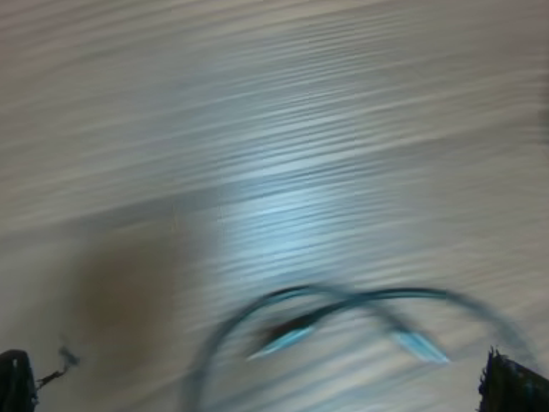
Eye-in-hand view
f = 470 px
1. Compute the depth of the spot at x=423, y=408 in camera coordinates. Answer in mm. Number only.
254
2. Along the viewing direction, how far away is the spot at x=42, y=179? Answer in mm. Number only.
239
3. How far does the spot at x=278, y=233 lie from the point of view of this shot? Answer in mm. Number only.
252
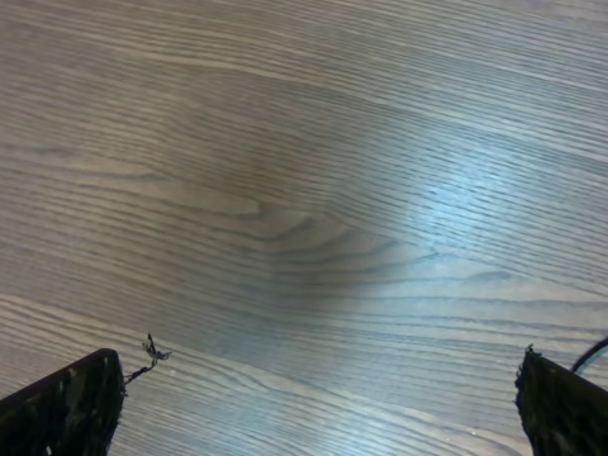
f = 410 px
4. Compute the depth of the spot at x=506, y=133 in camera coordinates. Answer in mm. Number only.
277
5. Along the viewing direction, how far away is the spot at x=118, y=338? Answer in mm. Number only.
328
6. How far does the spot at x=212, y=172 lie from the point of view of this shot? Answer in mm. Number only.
305
